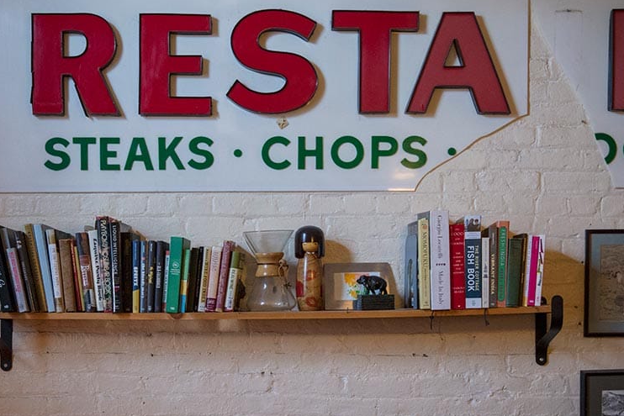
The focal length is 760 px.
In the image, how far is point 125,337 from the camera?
2495mm

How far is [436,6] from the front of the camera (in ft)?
8.45

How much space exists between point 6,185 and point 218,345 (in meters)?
0.89

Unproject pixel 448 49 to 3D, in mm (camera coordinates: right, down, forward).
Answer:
(451, -527, 2559)

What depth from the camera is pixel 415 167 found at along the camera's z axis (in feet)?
8.42

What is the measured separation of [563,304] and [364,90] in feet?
3.15

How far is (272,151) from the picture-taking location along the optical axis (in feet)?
8.32

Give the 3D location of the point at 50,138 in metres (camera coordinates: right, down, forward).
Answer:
(-0.87, -0.23, 2.49)

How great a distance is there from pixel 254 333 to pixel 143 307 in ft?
1.31

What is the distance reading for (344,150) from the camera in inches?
100

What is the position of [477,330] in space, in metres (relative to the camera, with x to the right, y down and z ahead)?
(0.55, 0.41, 2.57)

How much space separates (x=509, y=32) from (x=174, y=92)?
1.14m

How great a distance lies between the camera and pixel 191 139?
8.26 feet

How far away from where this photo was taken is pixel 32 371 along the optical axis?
2467mm

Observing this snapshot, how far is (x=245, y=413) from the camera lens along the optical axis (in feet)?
8.21

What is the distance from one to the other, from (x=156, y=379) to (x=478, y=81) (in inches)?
57.5

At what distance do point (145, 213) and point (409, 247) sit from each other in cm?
88

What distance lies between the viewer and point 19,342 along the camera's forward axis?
247cm
